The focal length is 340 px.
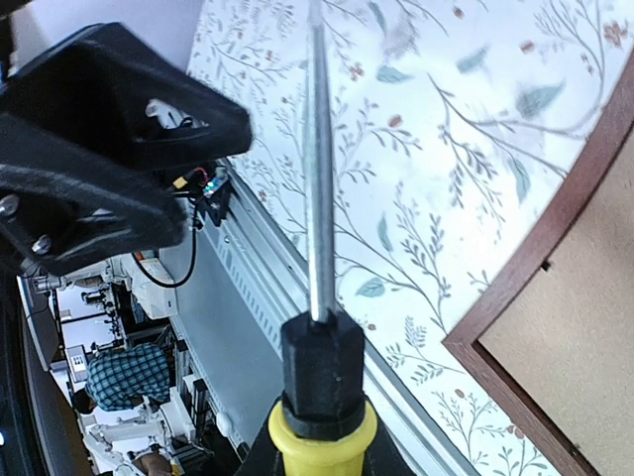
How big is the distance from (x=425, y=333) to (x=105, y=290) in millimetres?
3812

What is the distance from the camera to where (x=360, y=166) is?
9.62 inches

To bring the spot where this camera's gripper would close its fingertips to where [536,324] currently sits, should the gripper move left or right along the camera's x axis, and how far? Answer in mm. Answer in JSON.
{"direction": "right", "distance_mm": 115}

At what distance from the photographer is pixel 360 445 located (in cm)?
4.7

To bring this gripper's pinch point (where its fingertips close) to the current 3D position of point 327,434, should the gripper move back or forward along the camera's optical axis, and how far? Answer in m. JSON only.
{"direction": "back", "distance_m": 0.047}

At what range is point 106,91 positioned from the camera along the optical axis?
0.096 metres

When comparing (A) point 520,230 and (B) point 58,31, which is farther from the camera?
(B) point 58,31

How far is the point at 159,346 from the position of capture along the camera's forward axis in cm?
264.6

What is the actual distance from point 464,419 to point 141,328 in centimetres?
346.0

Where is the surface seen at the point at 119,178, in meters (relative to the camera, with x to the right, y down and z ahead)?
(-0.049, -0.014, 0.072)

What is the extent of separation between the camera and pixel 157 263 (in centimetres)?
77.3

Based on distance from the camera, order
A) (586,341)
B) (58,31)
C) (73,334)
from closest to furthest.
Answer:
1. (586,341)
2. (58,31)
3. (73,334)

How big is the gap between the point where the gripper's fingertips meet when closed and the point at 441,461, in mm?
44

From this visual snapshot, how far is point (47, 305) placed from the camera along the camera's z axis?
2.397 ft

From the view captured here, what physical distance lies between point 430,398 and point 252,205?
0.889ft

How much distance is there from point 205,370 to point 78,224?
0.641 m

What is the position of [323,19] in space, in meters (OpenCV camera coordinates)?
(0.004, -0.183, 0.245)

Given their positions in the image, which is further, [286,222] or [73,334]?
[73,334]

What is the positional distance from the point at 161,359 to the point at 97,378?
0.572 m

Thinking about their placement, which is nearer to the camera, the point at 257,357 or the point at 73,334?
the point at 257,357

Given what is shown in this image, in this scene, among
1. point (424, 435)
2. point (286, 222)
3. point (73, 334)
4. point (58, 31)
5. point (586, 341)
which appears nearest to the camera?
point (424, 435)

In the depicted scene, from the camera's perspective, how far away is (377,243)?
0.243 m

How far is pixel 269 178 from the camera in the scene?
0.340m

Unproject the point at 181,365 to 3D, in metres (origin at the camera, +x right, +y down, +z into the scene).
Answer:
(-0.344, 0.323, 0.760)

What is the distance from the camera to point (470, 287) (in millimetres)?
190

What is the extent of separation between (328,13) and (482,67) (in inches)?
5.83

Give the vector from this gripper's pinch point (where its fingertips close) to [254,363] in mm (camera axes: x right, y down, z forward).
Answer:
(-91, 124, 348)
